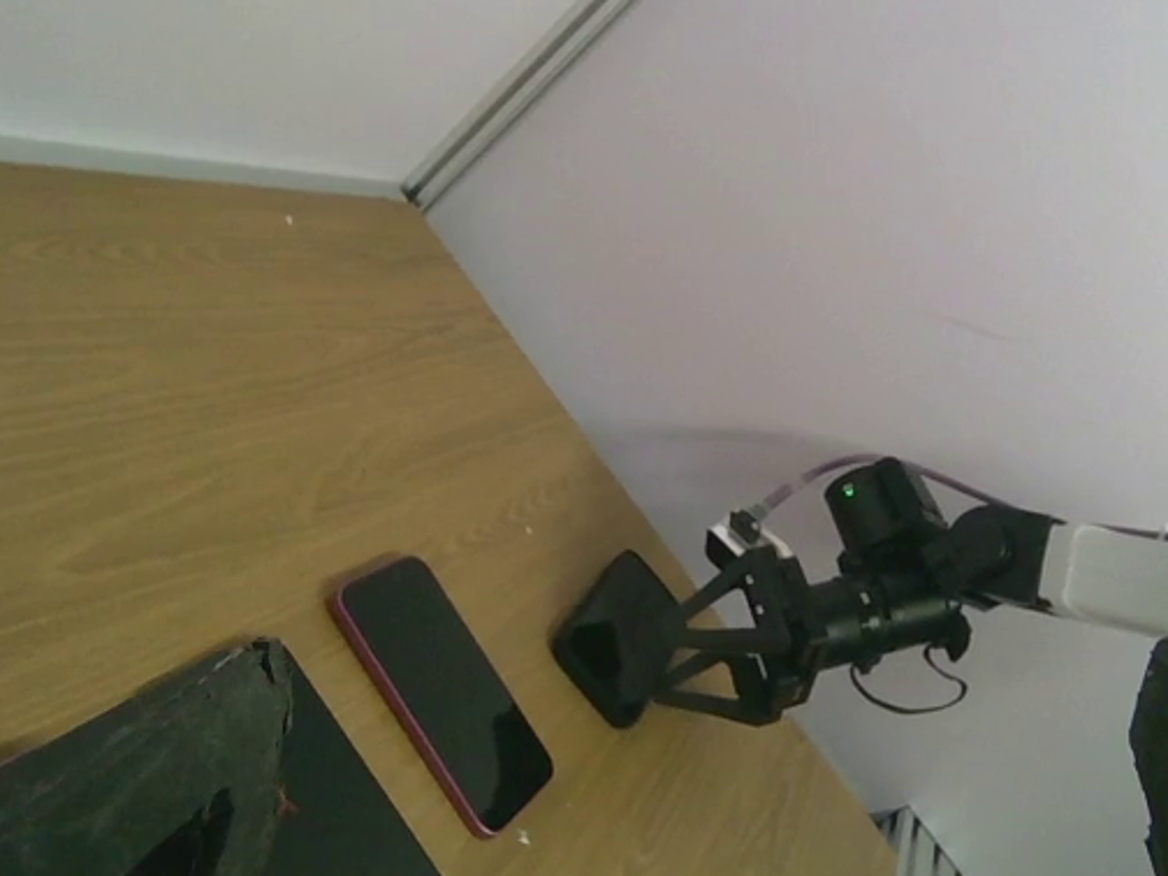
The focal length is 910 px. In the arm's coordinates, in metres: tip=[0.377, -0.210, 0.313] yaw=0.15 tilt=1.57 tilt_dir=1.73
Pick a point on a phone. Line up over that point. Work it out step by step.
Phone: pixel (483, 752)
Going straight down, the gripper lands: below the picture
Offset right in the picture ≈ 0.139 m
Offset up in the picture ≈ 0.266 m
Picture right, in the arm's axes = (cos(yaw), sin(yaw)) = (cos(0.15), sin(0.15)) = (0.989, 0.149)
Picture up, in the arm's axes = (-sin(yaw), cos(yaw)) = (-0.149, 0.989)
Move = offset right × picture right + offset up × picture up = 0.139 × (0.989, 0.149) + 0.266 × (-0.149, 0.989) = (0.098, 0.284) m
Target = tip + move = (0.377, -0.210) + (0.098, 0.284) = (0.475, 0.074) m
Length of the move = √(0.098² + 0.284²) = 0.300 m
Already lined up (within 0.02 m)? 0.300 ≥ 0.02, so no
